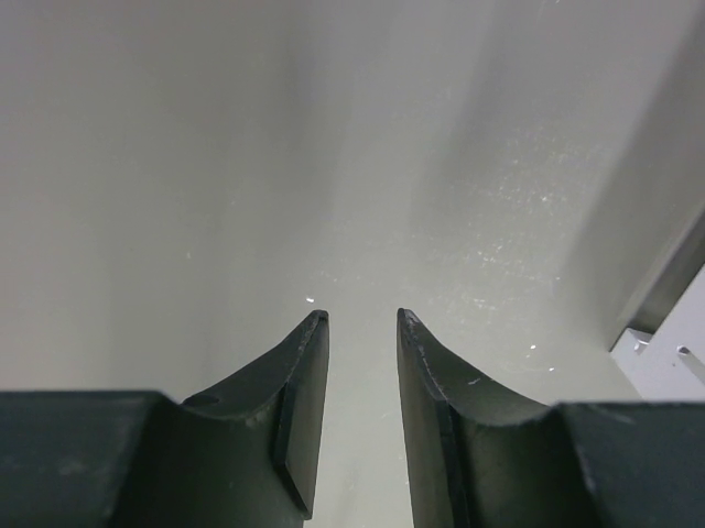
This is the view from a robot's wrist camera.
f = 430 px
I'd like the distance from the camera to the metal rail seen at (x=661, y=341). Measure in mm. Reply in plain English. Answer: The range from the camera to the metal rail seen at (x=661, y=341) is 212mm.
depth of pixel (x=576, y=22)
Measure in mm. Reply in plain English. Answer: Pixel (x=576, y=22) has a depth from the camera of 172mm.
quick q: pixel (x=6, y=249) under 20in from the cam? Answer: Yes.
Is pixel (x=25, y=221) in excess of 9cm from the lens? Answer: Yes.
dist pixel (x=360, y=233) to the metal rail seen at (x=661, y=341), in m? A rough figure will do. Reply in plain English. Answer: A straight line from pixel (x=360, y=233) to the metal rail seen at (x=661, y=341) would be 0.16m long.
